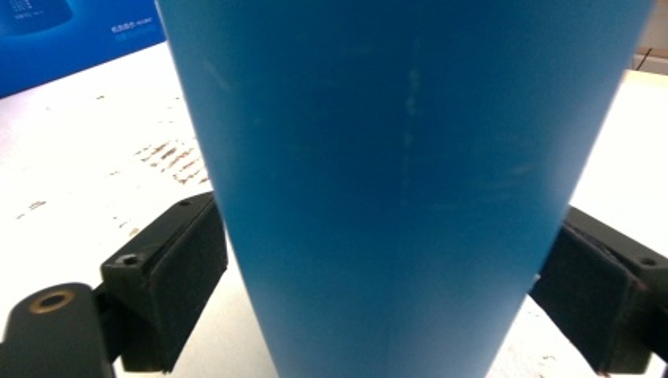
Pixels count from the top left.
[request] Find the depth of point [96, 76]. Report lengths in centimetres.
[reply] 34.8 cm
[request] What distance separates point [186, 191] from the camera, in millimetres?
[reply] 207 mm
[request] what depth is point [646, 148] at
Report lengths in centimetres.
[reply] 21.5 cm
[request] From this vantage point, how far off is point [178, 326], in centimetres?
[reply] 7.2 cm
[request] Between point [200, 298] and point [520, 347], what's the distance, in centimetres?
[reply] 12.0 cm
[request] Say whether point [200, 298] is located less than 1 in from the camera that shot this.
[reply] no
